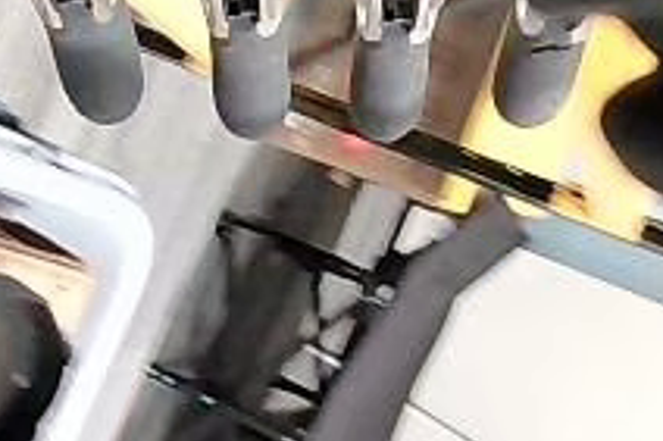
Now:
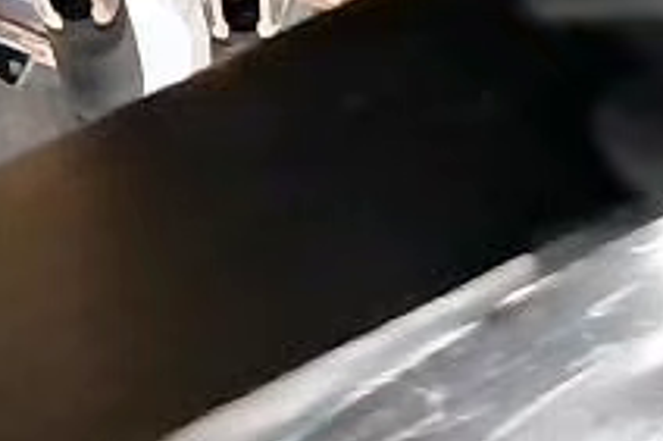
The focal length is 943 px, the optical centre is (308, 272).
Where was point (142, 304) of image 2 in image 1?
moved
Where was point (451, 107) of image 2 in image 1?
moved
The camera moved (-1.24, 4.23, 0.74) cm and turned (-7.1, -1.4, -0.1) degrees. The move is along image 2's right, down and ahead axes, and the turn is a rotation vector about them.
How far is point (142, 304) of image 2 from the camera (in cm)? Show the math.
In image 1: it moved, so can't triangulate
Estimated depth ~ 7.0 cm
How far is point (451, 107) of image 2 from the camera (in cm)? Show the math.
In image 1: it moved, so can't triangulate
Estimated depth ~ 7.6 cm
